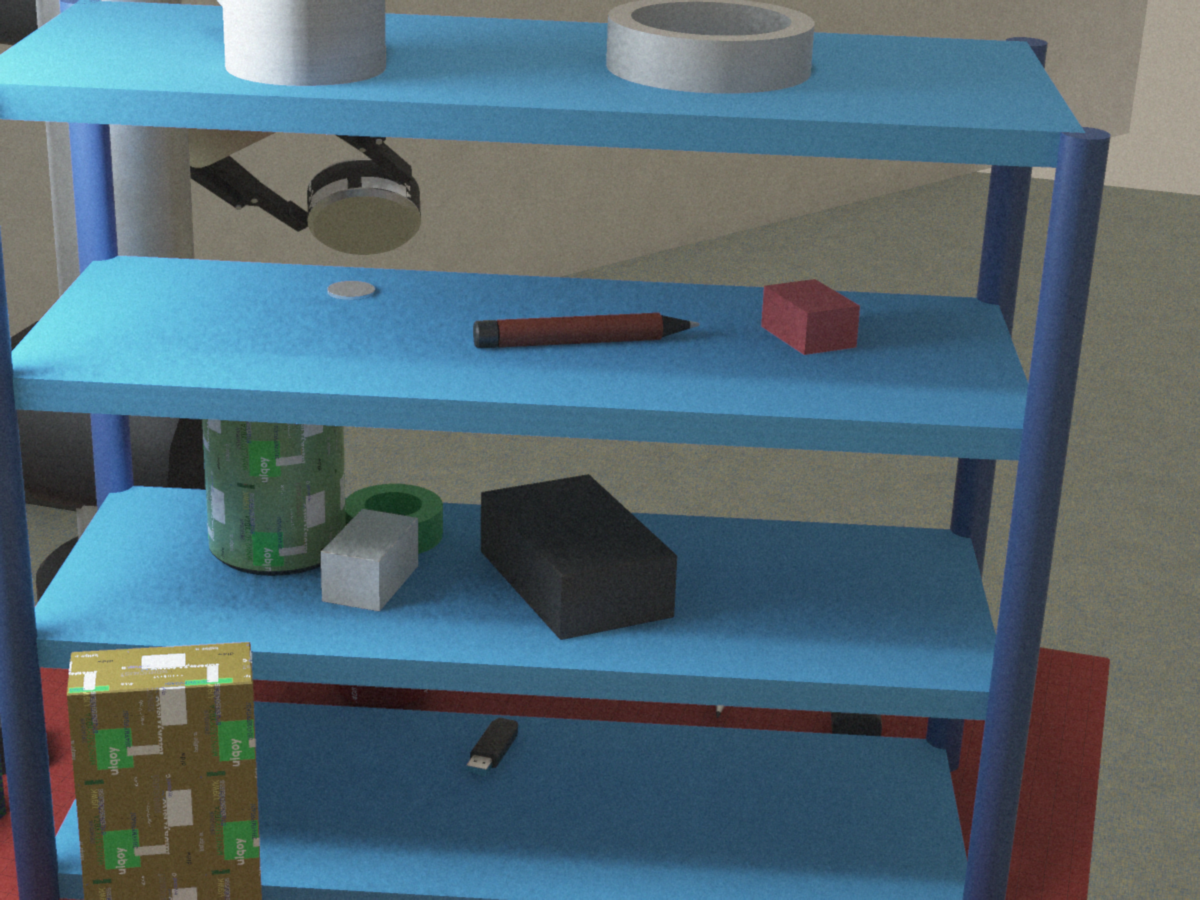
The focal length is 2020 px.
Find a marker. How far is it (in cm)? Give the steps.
Pixel: (576, 330)
Endpoints: (473, 334), (699, 324)
Size in the image = sqrt((699 - 473)^2 + (334 - 324)^2) = 226 px
Real size ≈ 11.6 cm
Depth = focal length * real size / size in the image = 2020 * 11.6 / 226 = 103.7 cm
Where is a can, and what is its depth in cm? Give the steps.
Pixel: (362, 208)
Endpoints: (307, 206), (420, 206)
Size in the image = 420 - 307 = 113 px
Real size ≈ 8.4 cm
Depth = focal length * real size / size in the image = 2020 * 8.4 / 113 = 150.2 cm
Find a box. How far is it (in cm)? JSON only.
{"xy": [577, 556], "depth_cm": 102.7}
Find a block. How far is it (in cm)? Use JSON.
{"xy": [369, 559], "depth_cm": 103.3}
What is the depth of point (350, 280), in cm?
109.1
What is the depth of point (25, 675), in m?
1.005
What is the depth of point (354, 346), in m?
1.001
